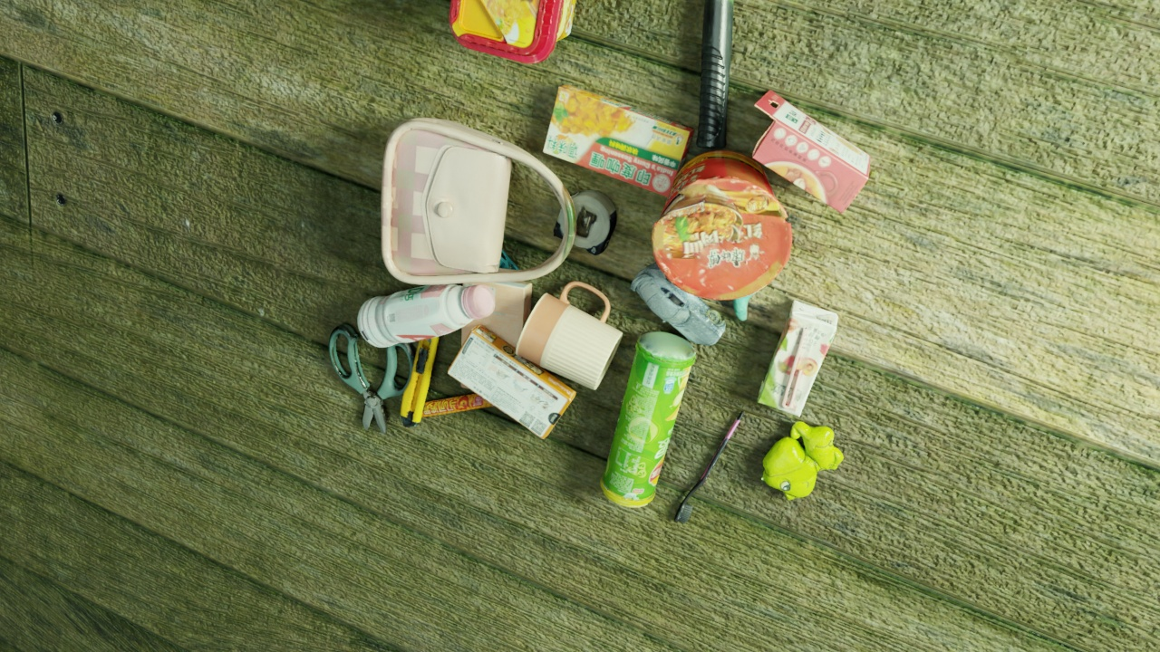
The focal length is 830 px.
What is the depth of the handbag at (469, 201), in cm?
97.0
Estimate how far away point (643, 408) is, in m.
0.977
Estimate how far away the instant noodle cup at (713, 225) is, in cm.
86.4
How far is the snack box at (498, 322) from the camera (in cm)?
106.7
